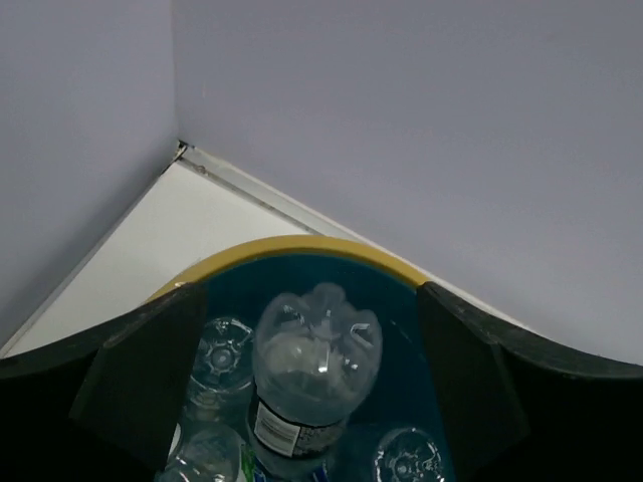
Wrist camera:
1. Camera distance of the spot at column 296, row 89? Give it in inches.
17.1 inches
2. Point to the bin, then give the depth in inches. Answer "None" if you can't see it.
column 300, row 248, 9.8 inches
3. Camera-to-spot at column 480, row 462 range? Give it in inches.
3.6 inches
